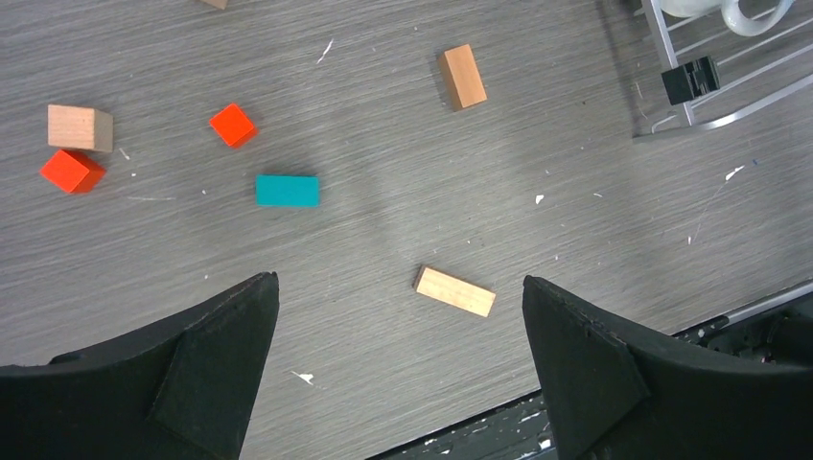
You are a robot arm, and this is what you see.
> If one sentence says the dish rack near (x=692, y=126) is not left of centre and another says the dish rack near (x=692, y=126) is not right of centre, which sentence is correct, the second or the first?
the first
> Moving the dish rack near (x=692, y=126) which way, right or left, would make it less off-centre in the picture?
left
